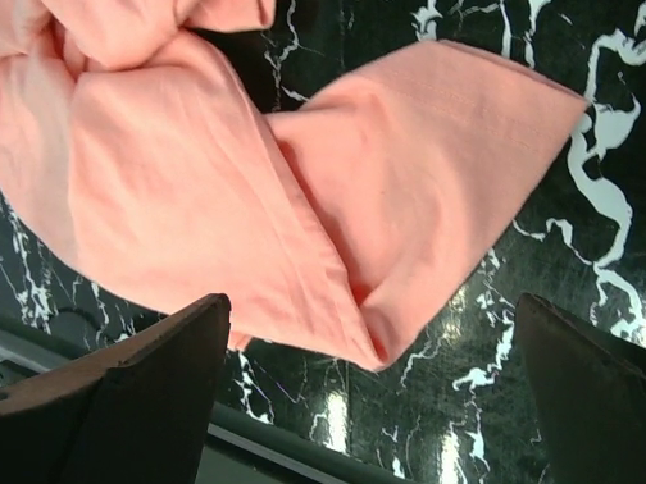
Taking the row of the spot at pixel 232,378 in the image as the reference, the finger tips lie above it.
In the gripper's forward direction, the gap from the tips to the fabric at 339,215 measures 9.0 cm.
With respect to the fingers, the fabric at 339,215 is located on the left.
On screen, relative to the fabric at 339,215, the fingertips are lower.
